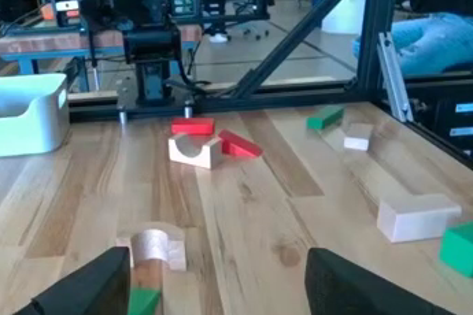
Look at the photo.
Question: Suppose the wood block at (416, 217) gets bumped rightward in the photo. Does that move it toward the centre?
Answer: no

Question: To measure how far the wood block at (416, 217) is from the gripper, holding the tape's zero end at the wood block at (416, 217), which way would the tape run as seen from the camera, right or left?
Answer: left

